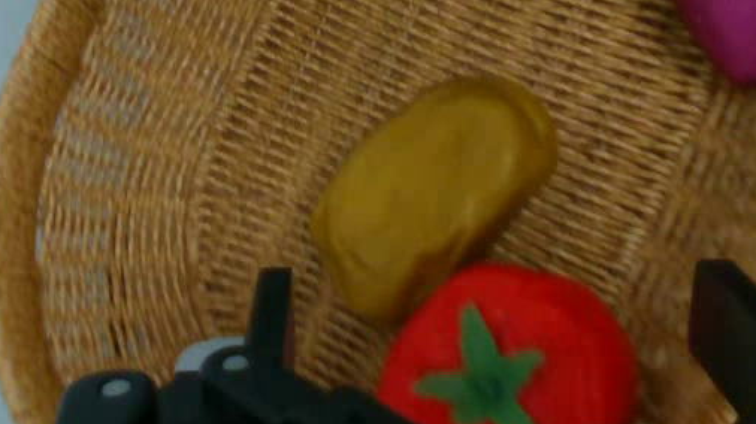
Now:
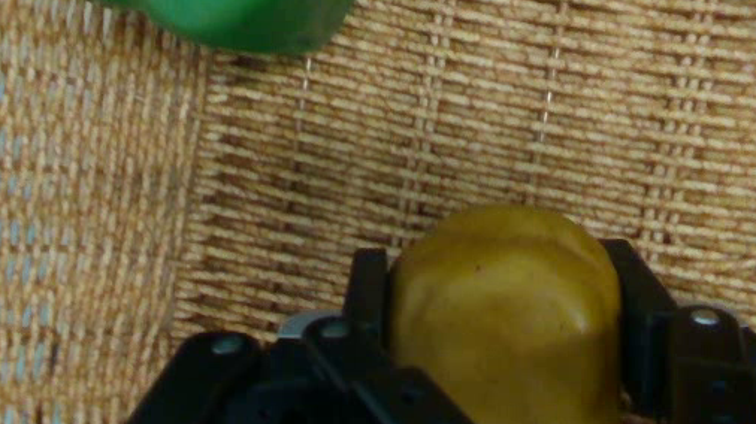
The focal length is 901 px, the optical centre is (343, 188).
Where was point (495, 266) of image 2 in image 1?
[436, 94]
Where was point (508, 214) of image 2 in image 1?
[455, 80]
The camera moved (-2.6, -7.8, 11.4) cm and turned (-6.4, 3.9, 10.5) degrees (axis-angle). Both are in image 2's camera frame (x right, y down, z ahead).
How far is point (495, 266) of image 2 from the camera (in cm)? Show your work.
Match in image 1: (436, 94)
Lens distortion: small
Without the rotation = (436, 94) rotated by (6.4, -3.9, -10.5) degrees = (348, -18)
Parallax in y = -18 - 266 = -284 px
Pixels from centre = -18 - 188 = -206 px
Depth = (focal length · move down - pixels from centre · move ahead) / parallax = (901 · (-7.8) - (-206) · 11.4) / (-284) = (-7027.8 - (-2348.4)) / (-284) = -4679.4 / (-284) = 16.5 cm
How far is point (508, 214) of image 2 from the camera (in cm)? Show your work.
Match in image 1: (455, 80)
Lens distortion: small
Without the rotation = (455, 80) rotated by (6.4, -3.9, -10.5) degrees = (364, -36)
Parallax in y = -36 - 214 = -250 px
Pixels from centre = -36 - 188 = -224 px
Depth = (focal length · move down - pixels from centre · move ahead) / parallax = (901 · (-7.8) - (-224) · 11.4) / (-250) = (-7027.8 - (-2553.6)) / (-250) = -4474.2 / (-250) = 17.9 cm
